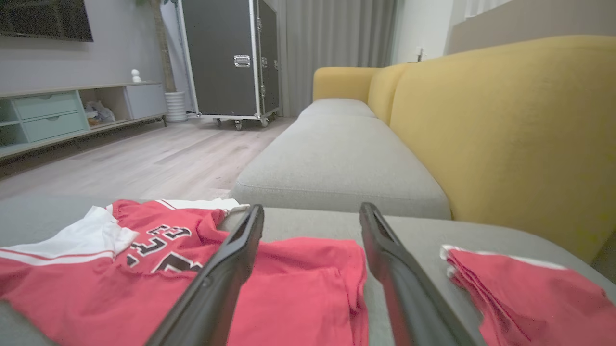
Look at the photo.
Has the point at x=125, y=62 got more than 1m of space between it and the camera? yes
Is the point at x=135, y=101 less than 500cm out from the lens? yes
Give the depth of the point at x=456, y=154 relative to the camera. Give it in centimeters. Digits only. 60.3
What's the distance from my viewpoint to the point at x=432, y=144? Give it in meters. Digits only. 0.761
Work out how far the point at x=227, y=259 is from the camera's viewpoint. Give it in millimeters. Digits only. 76
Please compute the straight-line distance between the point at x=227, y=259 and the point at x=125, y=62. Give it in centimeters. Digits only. 341.6
